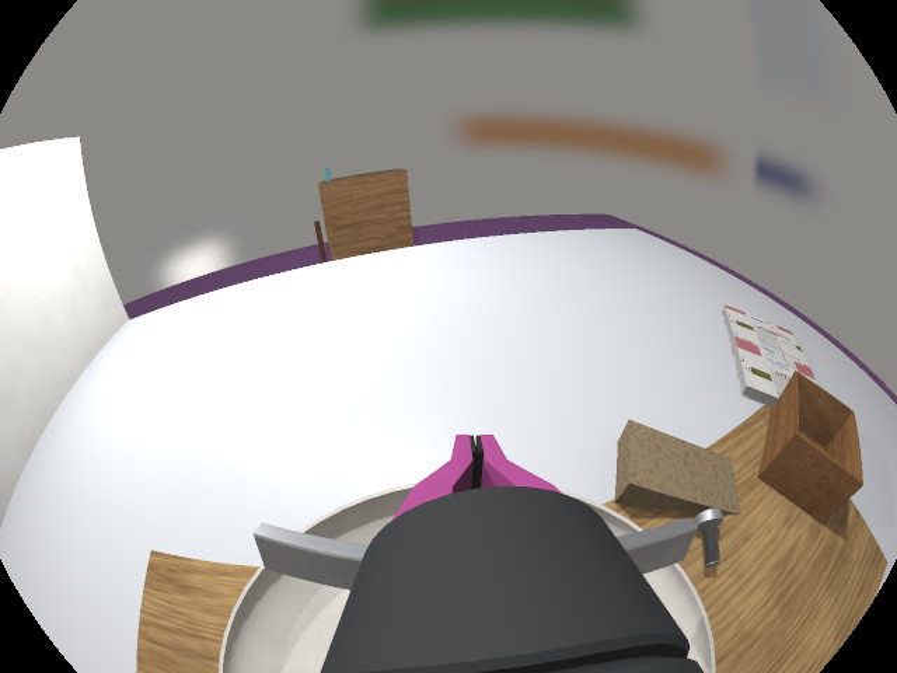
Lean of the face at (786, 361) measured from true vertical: 90 degrees
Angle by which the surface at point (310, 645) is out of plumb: 90 degrees
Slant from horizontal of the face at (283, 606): 24 degrees
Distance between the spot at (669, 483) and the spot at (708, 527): 5.0 centimetres
